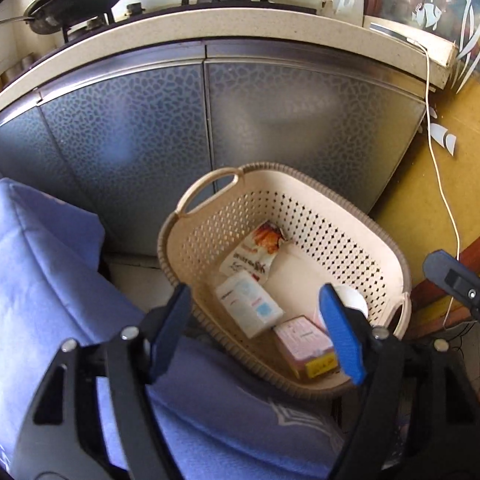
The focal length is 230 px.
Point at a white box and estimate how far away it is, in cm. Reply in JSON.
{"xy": [247, 306], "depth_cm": 31.8}
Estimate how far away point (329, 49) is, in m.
0.218
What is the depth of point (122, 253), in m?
0.767
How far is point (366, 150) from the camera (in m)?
0.360
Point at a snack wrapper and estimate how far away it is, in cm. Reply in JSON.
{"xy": [254, 247], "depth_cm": 39.2}
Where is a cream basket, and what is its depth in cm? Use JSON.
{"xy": [329, 228], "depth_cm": 33.4}
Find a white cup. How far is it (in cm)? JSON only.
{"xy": [353, 297], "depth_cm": 29.3}
